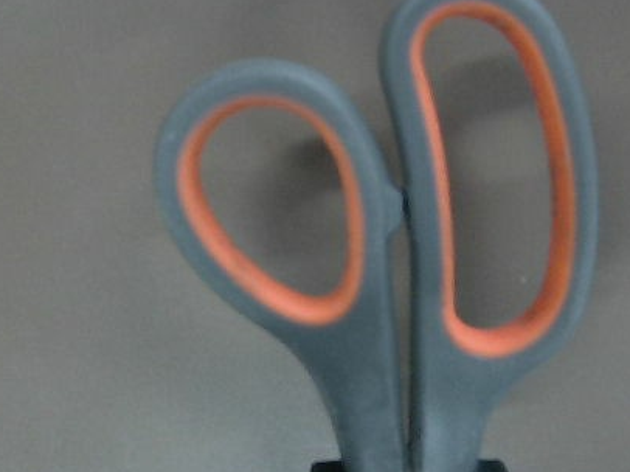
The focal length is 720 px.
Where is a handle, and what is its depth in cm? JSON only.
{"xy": [455, 351], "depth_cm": 14.9}
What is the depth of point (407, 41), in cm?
14.6
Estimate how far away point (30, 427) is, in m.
0.176
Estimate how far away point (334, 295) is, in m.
0.147
